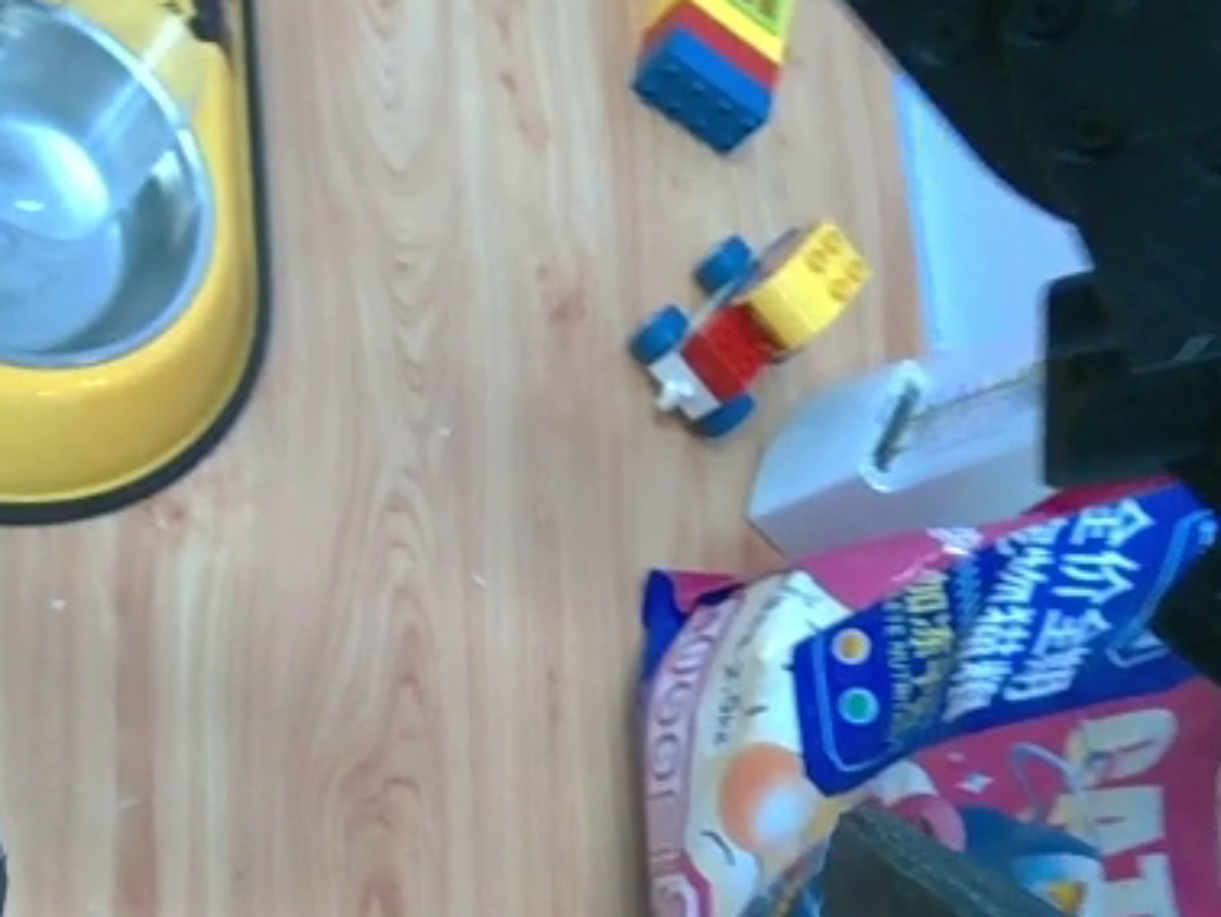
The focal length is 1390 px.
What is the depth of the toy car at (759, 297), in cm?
59.7
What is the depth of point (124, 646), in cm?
49.1
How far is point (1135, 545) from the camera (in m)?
0.401
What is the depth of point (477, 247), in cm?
61.6
